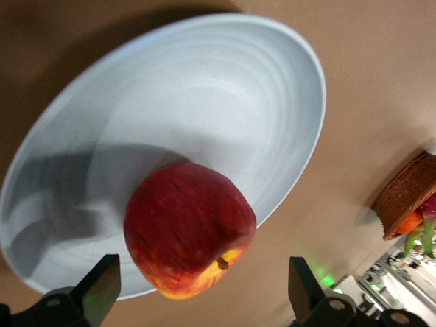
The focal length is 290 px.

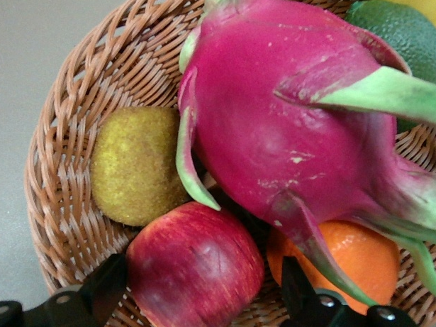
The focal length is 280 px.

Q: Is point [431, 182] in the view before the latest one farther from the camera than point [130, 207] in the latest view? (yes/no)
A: Yes.
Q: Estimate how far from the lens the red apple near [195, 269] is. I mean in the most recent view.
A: 4.9 inches.
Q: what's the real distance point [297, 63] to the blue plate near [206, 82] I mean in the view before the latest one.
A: 2.1 inches.
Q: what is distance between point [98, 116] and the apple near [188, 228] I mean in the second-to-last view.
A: 2.6 inches.
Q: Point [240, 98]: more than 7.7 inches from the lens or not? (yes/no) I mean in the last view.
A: No.
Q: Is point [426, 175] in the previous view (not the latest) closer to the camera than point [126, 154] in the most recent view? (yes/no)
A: No.
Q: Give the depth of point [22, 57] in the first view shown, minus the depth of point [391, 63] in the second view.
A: -1.0 inches.
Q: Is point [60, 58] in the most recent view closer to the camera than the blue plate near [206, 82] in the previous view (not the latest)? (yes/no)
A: No.
